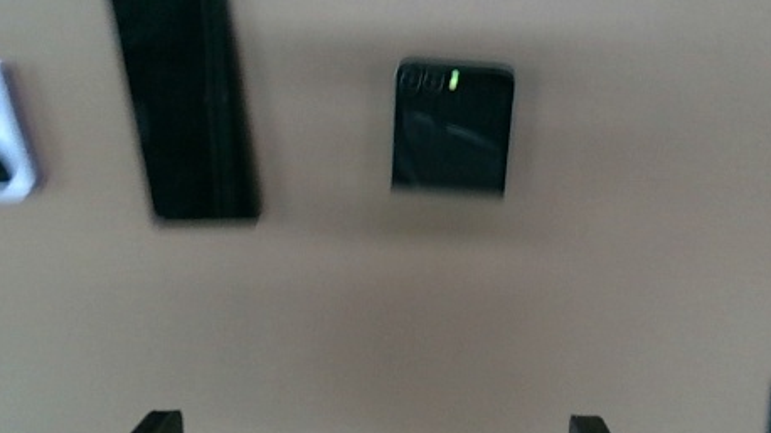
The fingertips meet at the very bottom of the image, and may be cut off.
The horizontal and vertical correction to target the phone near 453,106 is 0.030 m right and 0.087 m up.
